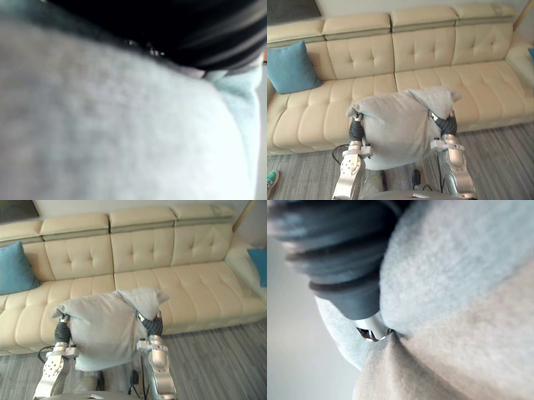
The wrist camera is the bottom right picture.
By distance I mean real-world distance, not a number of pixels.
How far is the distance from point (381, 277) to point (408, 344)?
0.045 m

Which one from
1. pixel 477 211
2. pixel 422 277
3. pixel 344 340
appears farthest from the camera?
pixel 344 340

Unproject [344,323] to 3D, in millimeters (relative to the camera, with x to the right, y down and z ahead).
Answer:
(-40, 15, 96)

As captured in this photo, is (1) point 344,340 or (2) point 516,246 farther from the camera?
(1) point 344,340

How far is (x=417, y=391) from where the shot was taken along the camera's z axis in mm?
70

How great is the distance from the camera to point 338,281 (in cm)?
6.7

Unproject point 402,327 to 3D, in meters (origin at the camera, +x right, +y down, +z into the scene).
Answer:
(0.003, 0.015, 0.079)

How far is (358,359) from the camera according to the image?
11.7cm

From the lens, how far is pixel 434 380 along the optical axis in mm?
69

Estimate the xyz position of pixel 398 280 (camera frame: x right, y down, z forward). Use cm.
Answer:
(0.1, -1.5, 7.8)

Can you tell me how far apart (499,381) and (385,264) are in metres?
0.077

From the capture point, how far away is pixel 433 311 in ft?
0.239

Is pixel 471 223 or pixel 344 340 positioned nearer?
pixel 471 223

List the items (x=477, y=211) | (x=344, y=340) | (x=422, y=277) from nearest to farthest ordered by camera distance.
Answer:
(x=477, y=211)
(x=422, y=277)
(x=344, y=340)

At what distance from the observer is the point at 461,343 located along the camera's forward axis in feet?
0.208

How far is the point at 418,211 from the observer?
5.1 cm

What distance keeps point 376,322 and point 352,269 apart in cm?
3.9

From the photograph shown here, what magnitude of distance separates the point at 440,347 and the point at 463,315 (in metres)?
0.024

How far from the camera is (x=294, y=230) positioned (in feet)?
0.160

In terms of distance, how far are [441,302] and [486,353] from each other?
2.9cm

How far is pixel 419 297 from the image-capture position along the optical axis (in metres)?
0.072

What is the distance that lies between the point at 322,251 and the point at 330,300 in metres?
0.026

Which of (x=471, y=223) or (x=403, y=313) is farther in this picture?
(x=403, y=313)
